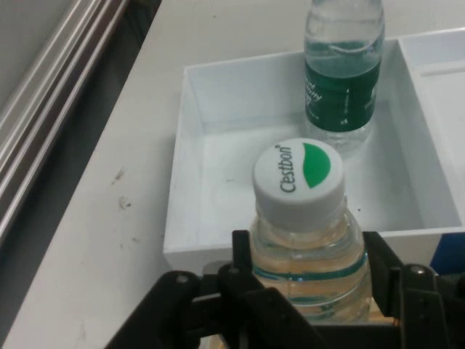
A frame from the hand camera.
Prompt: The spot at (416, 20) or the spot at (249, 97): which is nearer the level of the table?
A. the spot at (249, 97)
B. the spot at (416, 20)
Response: B

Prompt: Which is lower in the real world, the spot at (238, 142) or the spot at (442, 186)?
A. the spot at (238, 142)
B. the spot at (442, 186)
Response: A

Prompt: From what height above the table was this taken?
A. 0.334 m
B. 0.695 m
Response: A

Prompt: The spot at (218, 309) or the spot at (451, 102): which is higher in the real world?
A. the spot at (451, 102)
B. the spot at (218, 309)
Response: B

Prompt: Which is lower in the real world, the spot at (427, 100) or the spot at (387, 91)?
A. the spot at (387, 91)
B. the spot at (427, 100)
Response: A

